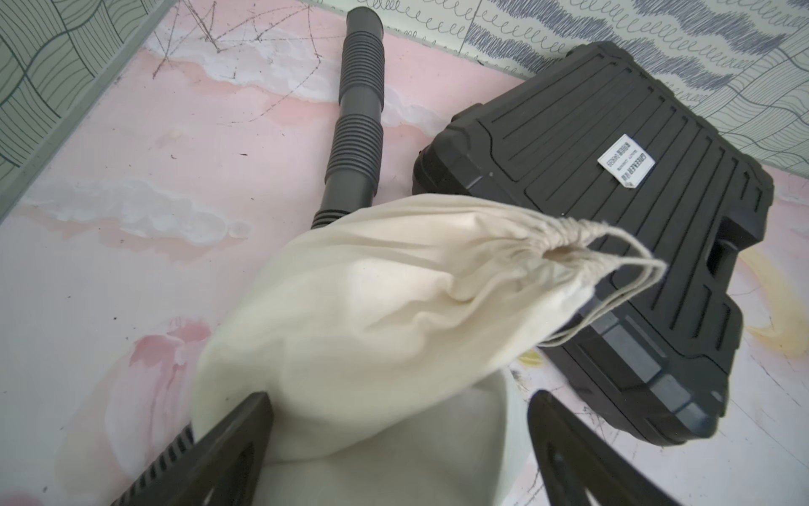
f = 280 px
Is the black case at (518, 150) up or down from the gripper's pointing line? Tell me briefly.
Move up.
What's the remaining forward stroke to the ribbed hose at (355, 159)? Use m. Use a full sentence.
In the pointing direction, the distance still to close between the jaws and the ribbed hose at (355, 159) is 0.177 m.
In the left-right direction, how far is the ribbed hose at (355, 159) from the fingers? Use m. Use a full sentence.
To line the gripper up with the ribbed hose at (355, 159), it needs to move 0.036 m left.
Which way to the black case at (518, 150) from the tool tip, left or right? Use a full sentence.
Relative to the gripper, the black case at (518, 150) is on the right.
